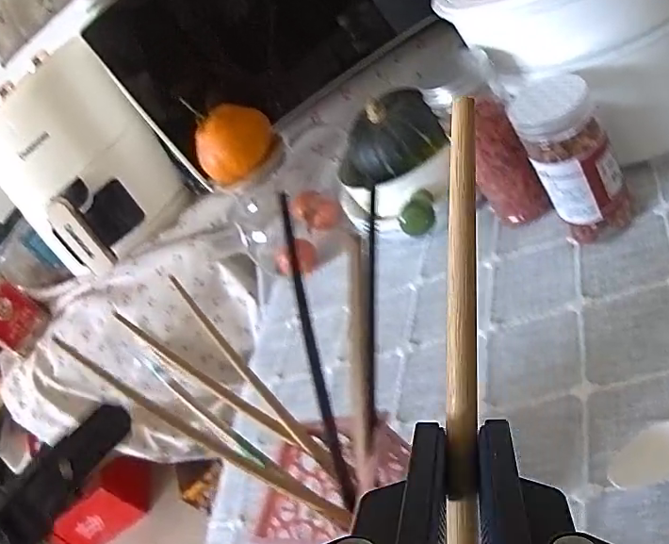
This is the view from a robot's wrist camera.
**Question:** Which is more close to camera, the point at <90, 401> or the point at <615, 251>?
**Answer:** The point at <615, 251>

**Question:** What depth would a depth sensor at the camera report for the point at <383, 134>?
**Answer:** Around 514 mm

**Question:** As seen in the photo, which lies farther from the camera: the point at <381, 433> or the point at <314, 119>?
**Answer:** The point at <314, 119>

**Question:** From where this photo was taken, how far away is the point at <643, 220>?
**Answer:** Around 385 mm

**Question:** What's the camera depth reading for the point at <7, 35>?
**Answer:** Around 490 mm

**Question:** Please estimate how far the point at <643, 220> lies from the point at <314, 119>.
**Answer:** Around 398 mm

**Question:** Measure how far the point at <615, 251> and the point at <383, 134> are from each other.
**Answer:** Around 232 mm

